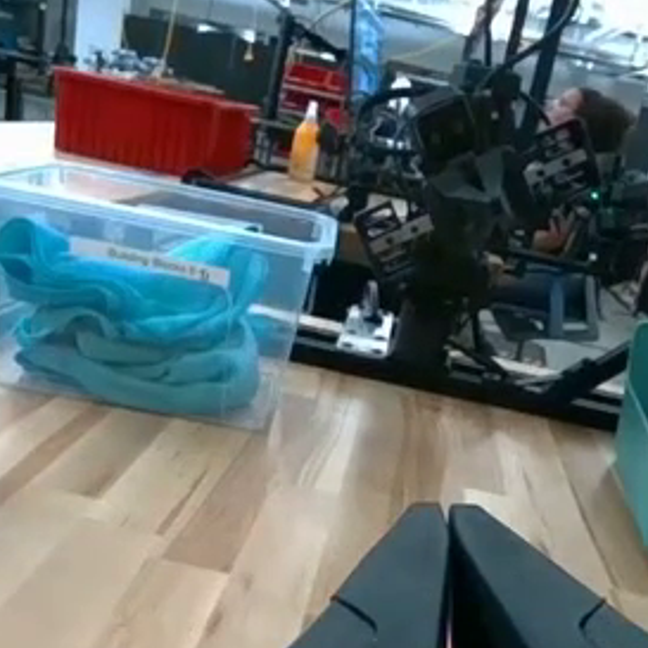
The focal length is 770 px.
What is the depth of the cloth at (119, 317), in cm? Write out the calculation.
True size ≈ 16.1 cm
Edges: (31, 308), (256, 332)
Size in pixels = √((256 − 31)² + (332 − 308)²) = 226 px
Distance = focal length × true size ÷ size in pixels = 770 × 16.1 ÷ 226 = 54.9 cm
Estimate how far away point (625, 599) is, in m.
0.473
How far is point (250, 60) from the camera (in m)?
4.231
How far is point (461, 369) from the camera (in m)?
0.787
